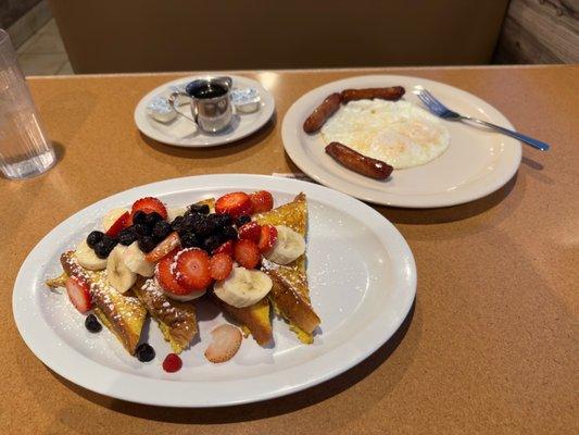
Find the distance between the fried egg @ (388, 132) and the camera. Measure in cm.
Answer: 67.5 centimetres
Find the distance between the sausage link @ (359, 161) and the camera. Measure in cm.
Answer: 61.9 centimetres
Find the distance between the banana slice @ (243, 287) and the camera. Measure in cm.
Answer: 48.1 centimetres
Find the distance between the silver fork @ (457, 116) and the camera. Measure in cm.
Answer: 70.3 centimetres
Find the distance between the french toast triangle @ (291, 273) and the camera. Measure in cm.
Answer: 51.1 centimetres
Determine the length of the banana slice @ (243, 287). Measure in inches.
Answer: 1.7 inches
